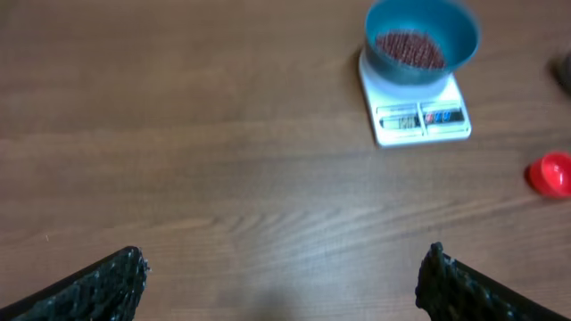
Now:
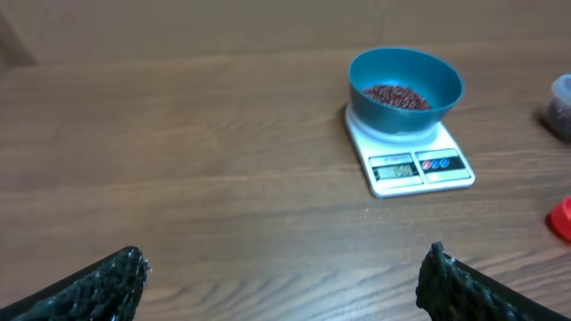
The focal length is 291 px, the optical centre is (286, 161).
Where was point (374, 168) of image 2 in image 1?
[380, 119]
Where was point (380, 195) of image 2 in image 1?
[383, 145]
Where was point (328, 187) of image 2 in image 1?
[337, 135]
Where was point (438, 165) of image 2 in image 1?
[440, 117]
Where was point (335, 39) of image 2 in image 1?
out of view
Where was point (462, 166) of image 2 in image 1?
[462, 118]
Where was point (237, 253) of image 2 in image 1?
[257, 192]
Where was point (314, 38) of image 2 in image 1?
out of view
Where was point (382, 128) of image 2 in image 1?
[392, 79]
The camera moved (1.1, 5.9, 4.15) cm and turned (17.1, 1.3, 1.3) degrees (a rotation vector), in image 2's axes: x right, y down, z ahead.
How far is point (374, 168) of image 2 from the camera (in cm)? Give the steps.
Same point in image 1: (380, 119)
Lens distortion: small
With the camera's turn undone = (380, 119) rotated by (-17.1, -1.3, -1.3) degrees = (373, 204)
Shift in y = 204 - 168 = 36 px
Pixels from centre = 204 - 161 = 43 px
Depth = (focal length * move down - pixels from centre * move ahead) / shift = (291 * 5.9 - 43 * 4.15) / 36 = (1716.9 - 178.45) / 36 = 1538.45 / 36 = 42.7 cm
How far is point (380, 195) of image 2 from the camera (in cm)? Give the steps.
Same point in image 1: (383, 145)
Lens distortion: small
With the camera's turn undone = (383, 145) rotated by (-17.1, -1.3, -1.3) degrees = (379, 231)
Shift in y = 231 - 195 = 36 px
Pixels from centre = 231 - 161 = 70 px
Depth = (focal length * move down - pixels from centre * move ahead) / shift = (291 * 5.9 - 70 * 4.15) / 36 = (1716.9 - 290.5) / 36 = 1426.4 / 36 = 39.6 cm
